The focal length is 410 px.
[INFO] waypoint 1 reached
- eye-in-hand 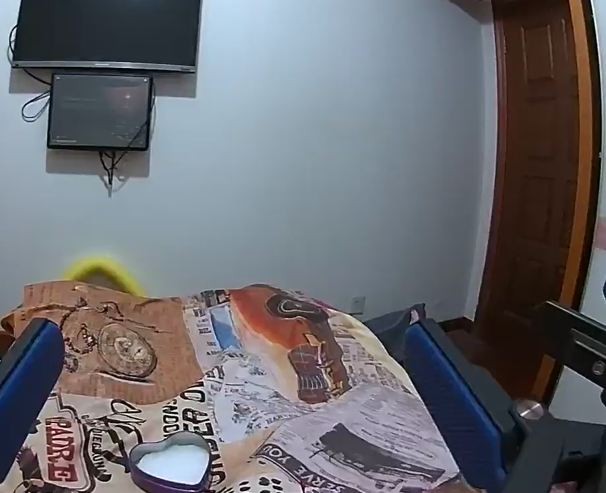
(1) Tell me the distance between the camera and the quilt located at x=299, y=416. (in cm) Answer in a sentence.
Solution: From the viewpoint of this photo, the quilt located at x=299, y=416 is 54 cm away.
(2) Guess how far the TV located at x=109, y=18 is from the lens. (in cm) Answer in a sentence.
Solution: The z-distance from the camera to the TV located at x=109, y=18 is 121 cm.
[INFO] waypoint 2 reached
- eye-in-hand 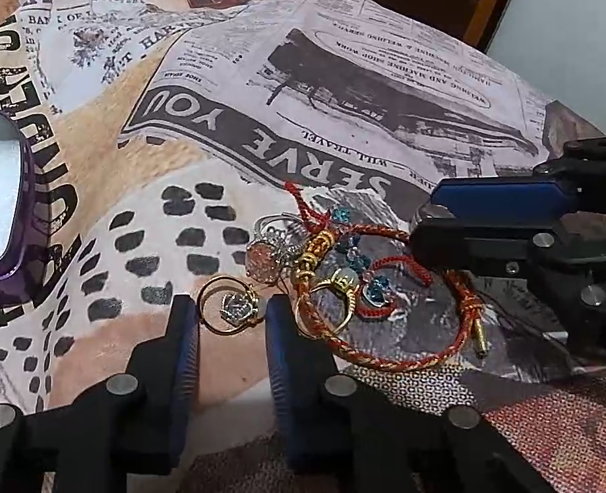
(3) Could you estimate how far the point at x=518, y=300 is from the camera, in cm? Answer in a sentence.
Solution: Judging by eye, the point at x=518, y=300 is 13 cm from the camera.
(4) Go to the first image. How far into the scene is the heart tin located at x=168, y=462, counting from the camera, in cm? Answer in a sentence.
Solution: Measured from the camera, the heart tin located at x=168, y=462 is 42 cm away.
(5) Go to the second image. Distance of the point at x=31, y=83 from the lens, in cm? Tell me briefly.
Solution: The depth at the point at x=31, y=83 is 20 cm.
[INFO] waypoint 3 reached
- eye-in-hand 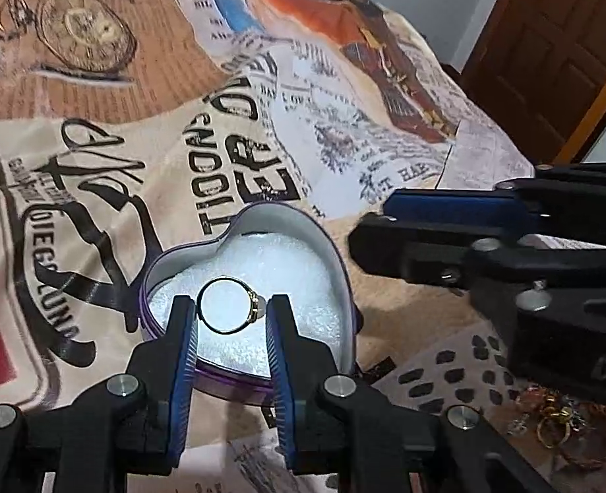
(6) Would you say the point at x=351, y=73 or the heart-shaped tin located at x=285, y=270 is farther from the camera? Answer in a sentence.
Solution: In terms of distance to the camera, between the point at x=351, y=73 and the heart-shaped tin located at x=285, y=270 the larger belongs to the point at x=351, y=73.
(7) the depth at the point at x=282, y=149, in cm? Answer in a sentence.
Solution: The point at x=282, y=149 has a depth from the camera of 29 cm.
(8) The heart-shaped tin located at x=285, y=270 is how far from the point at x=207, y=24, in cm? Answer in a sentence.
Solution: The estimated distance from the heart-shaped tin located at x=285, y=270 to the point at x=207, y=24 is 45 cm.
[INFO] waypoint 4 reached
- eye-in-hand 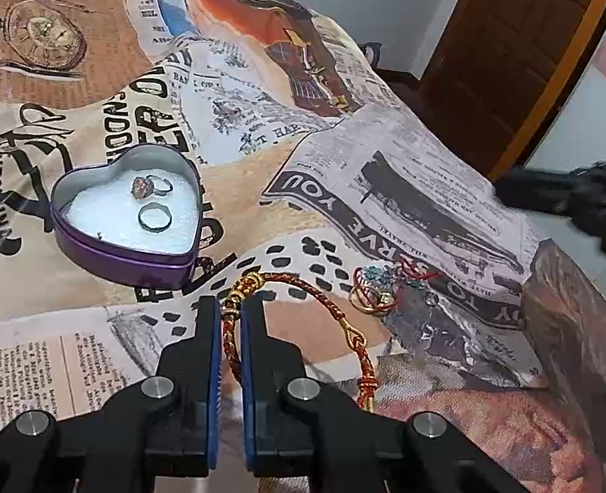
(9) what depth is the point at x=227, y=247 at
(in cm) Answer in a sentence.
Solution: The z-distance from the camera to the point at x=227, y=247 is 26 cm.
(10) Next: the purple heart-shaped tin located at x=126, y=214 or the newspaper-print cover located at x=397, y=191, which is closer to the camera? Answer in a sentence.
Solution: Comparing the purple heart-shaped tin located at x=126, y=214 and the newspaper-print cover located at x=397, y=191, the smaller distance from the camera belongs to the purple heart-shaped tin.
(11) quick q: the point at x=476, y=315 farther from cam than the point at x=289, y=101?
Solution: No.
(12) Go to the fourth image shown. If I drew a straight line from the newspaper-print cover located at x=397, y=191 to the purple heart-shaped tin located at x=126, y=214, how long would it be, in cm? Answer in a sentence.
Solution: The direct distance between the newspaper-print cover located at x=397, y=191 and the purple heart-shaped tin located at x=126, y=214 works out to 23 cm.
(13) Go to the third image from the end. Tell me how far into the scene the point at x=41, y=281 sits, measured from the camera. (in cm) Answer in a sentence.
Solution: The point at x=41, y=281 appears at a camera distance of 15 cm.
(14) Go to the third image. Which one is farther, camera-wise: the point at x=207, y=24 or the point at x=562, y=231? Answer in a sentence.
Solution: Between the point at x=207, y=24 and the point at x=562, y=231, the greater distance from the camera belongs to the point at x=207, y=24.
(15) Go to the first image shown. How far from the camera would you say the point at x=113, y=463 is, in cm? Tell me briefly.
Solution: The depth at the point at x=113, y=463 is 41 cm.
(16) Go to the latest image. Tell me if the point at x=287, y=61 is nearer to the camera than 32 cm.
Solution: No.
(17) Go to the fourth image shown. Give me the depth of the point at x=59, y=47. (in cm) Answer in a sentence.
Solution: The point at x=59, y=47 has a depth from the camera of 42 cm.
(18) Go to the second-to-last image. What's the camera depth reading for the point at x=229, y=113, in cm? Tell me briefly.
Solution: The depth of the point at x=229, y=113 is 28 cm.
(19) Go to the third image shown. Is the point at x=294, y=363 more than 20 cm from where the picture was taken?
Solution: No.
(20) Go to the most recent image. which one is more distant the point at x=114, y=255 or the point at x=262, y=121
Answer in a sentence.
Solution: Ranking the point at x=114, y=255 and the point at x=262, y=121 by depth, the farther comes out as the point at x=262, y=121.
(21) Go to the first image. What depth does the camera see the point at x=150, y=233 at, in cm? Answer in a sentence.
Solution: The z-distance from the camera to the point at x=150, y=233 is 153 cm.
